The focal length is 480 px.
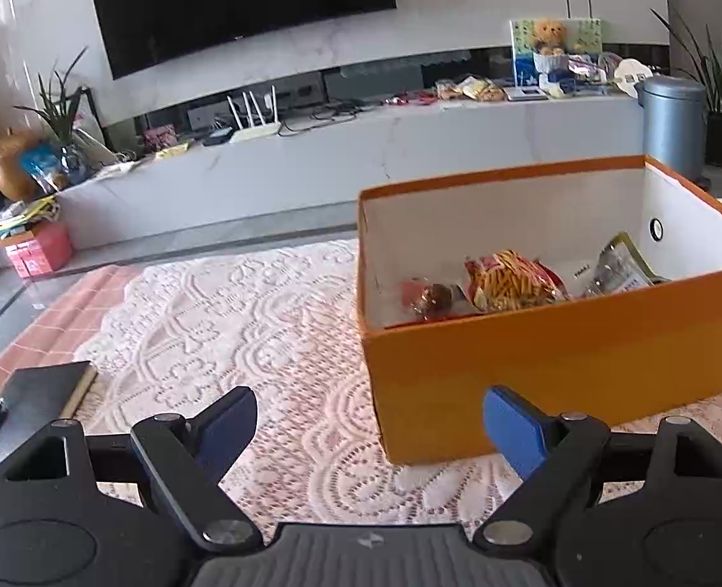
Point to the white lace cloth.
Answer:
(253, 314)

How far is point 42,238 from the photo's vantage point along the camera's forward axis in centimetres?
170.2

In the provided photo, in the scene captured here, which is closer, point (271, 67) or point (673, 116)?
point (673, 116)

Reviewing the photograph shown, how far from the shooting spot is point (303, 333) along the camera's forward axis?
0.461m

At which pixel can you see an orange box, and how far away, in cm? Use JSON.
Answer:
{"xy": [559, 366], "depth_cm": 26.0}

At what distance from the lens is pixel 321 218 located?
1666 millimetres

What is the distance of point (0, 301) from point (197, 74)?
4.348 ft

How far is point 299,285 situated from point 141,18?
1.614 m

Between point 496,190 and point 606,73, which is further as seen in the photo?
point 606,73

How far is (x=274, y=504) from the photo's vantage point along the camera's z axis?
0.303 m

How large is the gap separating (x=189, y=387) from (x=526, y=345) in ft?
1.023

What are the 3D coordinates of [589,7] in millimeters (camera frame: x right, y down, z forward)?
(870, -1086, 1417)

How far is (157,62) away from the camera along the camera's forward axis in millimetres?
1585

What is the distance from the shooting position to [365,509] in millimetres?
287

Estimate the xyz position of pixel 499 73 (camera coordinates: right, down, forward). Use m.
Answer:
(0.548, -0.865, 1.676)

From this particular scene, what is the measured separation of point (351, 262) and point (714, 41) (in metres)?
2.006

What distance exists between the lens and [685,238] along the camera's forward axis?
339 mm

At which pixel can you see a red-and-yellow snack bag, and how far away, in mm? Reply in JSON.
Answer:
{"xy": [515, 279], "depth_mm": 358}

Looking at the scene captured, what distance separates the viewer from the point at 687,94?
1.165m

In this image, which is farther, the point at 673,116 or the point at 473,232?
the point at 673,116

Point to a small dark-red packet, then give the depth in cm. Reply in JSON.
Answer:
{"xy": [429, 298], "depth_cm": 38.7}

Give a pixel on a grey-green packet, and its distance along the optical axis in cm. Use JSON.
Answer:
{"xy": [620, 269], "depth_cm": 34.6}
